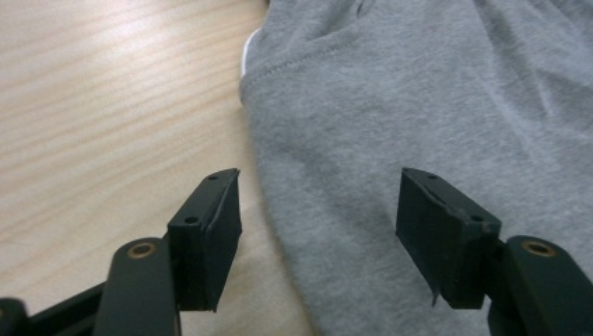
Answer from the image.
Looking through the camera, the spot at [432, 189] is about 79mm away.
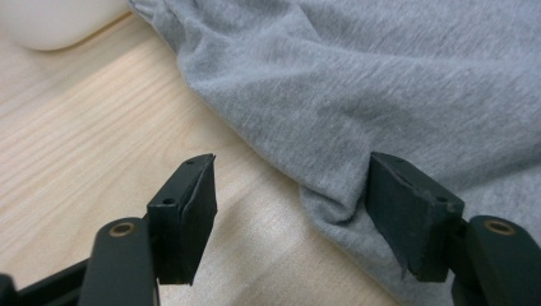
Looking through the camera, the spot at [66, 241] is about 119mm away.
